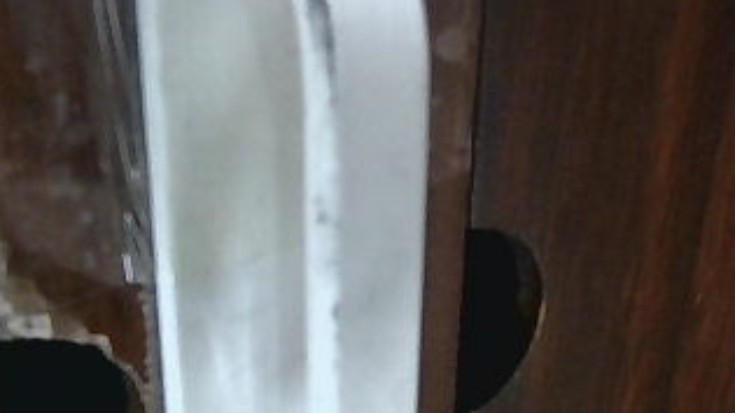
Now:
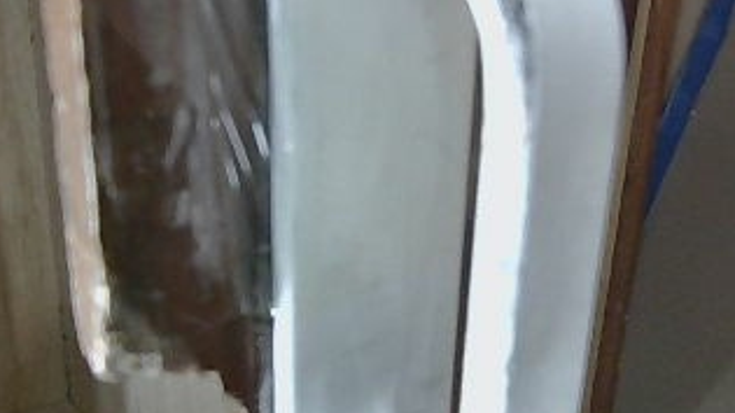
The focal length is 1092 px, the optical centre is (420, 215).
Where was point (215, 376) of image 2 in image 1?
moved
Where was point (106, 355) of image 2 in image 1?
moved
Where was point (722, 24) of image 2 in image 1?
out of view
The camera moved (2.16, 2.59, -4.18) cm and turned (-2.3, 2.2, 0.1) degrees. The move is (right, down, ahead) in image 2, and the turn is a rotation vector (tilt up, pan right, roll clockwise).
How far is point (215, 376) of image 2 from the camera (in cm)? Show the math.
In image 1: it moved, so can't triangulate
Estimated depth ~ 13.9 cm
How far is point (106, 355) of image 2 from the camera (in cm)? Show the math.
In image 1: it moved, so can't triangulate
Estimated depth ~ 12.9 cm
